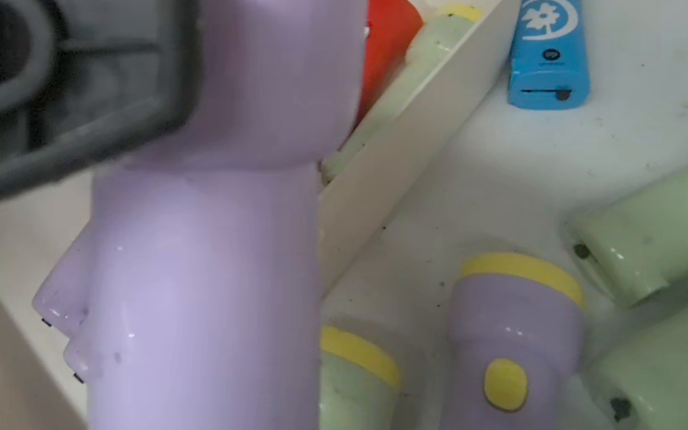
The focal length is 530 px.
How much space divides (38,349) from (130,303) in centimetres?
25.8

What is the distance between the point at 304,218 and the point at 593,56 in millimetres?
323

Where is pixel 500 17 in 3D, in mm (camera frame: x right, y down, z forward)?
(71, -89, 276)

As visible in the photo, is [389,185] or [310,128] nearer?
[310,128]

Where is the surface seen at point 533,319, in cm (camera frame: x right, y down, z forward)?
(6.4, 3.4, 22.0)

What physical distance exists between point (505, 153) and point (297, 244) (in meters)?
0.263

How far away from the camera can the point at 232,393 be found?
0.222 ft

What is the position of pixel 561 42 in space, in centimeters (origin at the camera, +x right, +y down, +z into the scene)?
(10.9, -8.7, 31.3)

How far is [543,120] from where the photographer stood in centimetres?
32.7

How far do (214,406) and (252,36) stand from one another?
0.043 meters

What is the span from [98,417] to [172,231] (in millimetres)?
29

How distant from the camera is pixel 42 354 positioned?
270 millimetres

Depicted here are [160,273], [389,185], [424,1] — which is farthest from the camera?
[424,1]

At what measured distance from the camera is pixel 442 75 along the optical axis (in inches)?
9.85

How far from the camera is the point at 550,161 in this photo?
0.311m

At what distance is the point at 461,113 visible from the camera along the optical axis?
303 mm

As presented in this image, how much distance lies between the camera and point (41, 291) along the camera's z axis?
9.86 inches

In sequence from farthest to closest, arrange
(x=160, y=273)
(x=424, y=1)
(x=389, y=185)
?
1. (x=424, y=1)
2. (x=389, y=185)
3. (x=160, y=273)

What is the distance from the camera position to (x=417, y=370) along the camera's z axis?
10.11 inches

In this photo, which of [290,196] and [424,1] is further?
[424,1]

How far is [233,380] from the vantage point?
0.222 feet

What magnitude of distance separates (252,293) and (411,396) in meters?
0.198

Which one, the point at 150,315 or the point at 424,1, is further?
the point at 424,1
